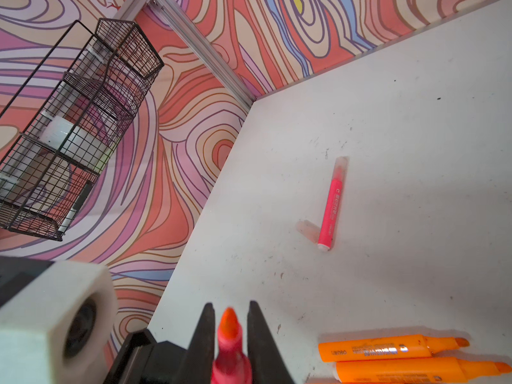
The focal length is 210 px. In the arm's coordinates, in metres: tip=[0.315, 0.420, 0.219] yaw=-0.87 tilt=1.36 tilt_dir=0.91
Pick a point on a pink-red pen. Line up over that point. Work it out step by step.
Pink-red pen: pixel (228, 346)
Spot straight below the gripper: (377, 370)
Gap right in the image ≈ 0.011 m (measured in the arm's xy plane; from this camera angle, the point appears left of the landing spot)
Gap up in the image ≈ -0.015 m (measured in the arm's xy plane; from this camera angle, the point appears above the landing spot)
Image right, in the arm's axes = (cos(yaw), sin(yaw)) = (cos(-0.87), sin(-0.87)) = (0.645, -0.764)
Image up, in the arm's axes = (-sin(yaw), cos(yaw)) = (0.764, 0.645)
Move = gap right × image right + gap up × image up = 0.011 × (0.645, -0.764) + (-0.015) × (0.764, 0.645) = (-0.004, -0.018) m
New position = tip + move = (0.315, 0.420) + (-0.004, -0.018) = (0.311, 0.402) m
Distance to move = √((-0.004)² + (-0.018)²) = 0.018 m
Lined up already (within 0.02 m)? 0.018 < 0.02, so yes
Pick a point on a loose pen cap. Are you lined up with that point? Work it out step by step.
Loose pen cap: pixel (307, 229)
Spot straight below the gripper: (377, 370)
Gap right in the image ≈ -0.020 m
Gap up in the image ≈ 0.156 m
Image right, in the arm's axes = (cos(yaw), sin(yaw)) = (cos(-0.87), sin(-0.87)) = (0.645, -0.764)
Image up, in the arm's axes = (-sin(yaw), cos(yaw)) = (0.764, 0.645)
Move = gap right × image right + gap up × image up = -0.020 × (0.645, -0.764) + 0.156 × (0.764, 0.645) = (0.106, 0.116) m
New position = tip + move = (0.315, 0.420) + (0.106, 0.116) = (0.421, 0.536) m
Distance to move = √(0.106² + 0.116²) = 0.157 m
Lined up (within 0.02 m)? 0.157 ≥ 0.02, so no
